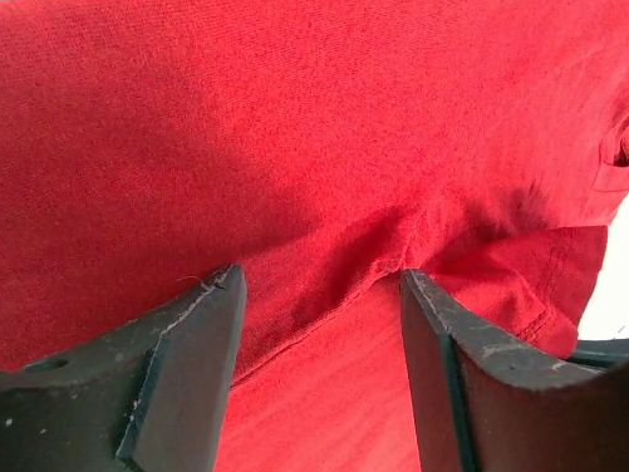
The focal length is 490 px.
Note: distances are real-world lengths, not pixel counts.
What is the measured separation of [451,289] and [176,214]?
0.423ft

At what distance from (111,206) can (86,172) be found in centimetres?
1.0

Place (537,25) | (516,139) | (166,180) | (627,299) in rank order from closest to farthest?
(166,180), (537,25), (516,139), (627,299)

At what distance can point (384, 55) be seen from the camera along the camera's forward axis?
15.1 cm

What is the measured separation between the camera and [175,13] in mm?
106

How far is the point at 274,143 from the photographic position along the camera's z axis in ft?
0.452

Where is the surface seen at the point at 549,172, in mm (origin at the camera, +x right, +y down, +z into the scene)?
(129, -35, 264)

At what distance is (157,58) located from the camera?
108 mm

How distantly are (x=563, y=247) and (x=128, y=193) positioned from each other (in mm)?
208

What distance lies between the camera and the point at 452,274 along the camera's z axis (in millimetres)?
220

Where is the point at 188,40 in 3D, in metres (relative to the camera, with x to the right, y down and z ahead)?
(-0.028, -0.044, 0.110)

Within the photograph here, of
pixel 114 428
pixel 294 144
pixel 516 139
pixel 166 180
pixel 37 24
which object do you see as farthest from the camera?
pixel 516 139

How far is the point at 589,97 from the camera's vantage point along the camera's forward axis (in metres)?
0.254

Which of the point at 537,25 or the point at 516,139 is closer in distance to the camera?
the point at 537,25

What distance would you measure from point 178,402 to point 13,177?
0.056 m

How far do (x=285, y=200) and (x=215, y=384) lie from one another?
5.7 centimetres

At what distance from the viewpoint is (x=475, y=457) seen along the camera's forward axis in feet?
0.222

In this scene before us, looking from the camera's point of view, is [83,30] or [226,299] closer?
[83,30]

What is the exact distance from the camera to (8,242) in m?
0.106

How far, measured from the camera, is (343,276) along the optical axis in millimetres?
183

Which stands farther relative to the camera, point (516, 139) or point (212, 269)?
point (516, 139)

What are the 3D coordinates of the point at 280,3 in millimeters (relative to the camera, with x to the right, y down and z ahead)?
(-8, -57, 120)

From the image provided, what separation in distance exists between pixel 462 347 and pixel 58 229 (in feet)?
0.291
